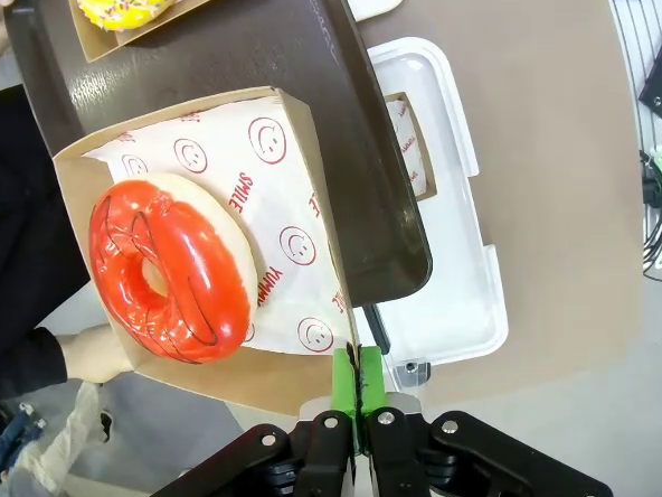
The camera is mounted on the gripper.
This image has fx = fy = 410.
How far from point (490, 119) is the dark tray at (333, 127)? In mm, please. Close to 293mm.
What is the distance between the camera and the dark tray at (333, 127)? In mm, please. It's roughly 254mm from the lens.
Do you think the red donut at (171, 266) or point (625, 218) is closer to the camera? Pretty sure it's the red donut at (171, 266).
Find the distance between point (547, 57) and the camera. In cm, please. 41.0cm from the camera.
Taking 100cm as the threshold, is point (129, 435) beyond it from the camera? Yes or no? Yes
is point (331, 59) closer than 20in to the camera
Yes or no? Yes
